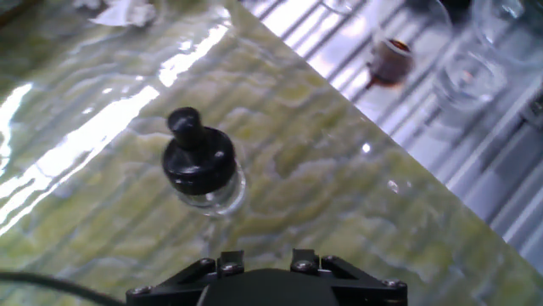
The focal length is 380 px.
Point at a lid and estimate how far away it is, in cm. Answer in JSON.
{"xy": [198, 158], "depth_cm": 31.9}
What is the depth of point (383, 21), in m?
0.488
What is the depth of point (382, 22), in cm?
48.8
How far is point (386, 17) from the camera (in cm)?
48.9
